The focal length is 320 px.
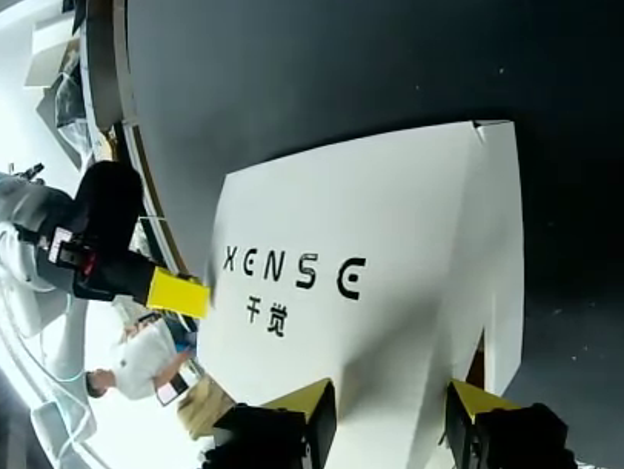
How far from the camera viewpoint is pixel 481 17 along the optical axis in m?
0.104

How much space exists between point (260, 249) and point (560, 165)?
163mm

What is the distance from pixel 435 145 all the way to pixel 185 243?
1.949 feet

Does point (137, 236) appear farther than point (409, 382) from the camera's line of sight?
Yes

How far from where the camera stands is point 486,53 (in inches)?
4.33

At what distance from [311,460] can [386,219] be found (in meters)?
0.085

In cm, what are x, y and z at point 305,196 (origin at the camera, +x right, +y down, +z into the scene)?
(-0.4, -1.9, 15.7)

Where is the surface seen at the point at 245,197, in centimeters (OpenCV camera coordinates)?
(-4.7, -2.6, 22.2)

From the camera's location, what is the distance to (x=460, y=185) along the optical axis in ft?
0.311

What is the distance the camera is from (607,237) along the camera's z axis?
0.095m

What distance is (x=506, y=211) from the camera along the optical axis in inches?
4.54

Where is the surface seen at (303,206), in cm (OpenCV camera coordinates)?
(-0.4, -1.3, 15.7)

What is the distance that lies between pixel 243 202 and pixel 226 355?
0.105m

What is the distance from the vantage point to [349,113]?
184 millimetres

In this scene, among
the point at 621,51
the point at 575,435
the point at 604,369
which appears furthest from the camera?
the point at 575,435

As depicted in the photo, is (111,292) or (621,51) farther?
(111,292)

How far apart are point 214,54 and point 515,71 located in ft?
0.907

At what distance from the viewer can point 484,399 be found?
8.0cm

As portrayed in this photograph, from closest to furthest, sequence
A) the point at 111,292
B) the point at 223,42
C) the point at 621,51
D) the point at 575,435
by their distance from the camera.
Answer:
the point at 621,51 → the point at 575,435 → the point at 111,292 → the point at 223,42

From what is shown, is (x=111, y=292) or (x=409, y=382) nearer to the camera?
(x=409, y=382)

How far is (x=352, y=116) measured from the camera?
0.183 metres

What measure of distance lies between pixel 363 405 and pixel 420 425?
2.4 cm

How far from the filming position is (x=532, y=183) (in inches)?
4.61
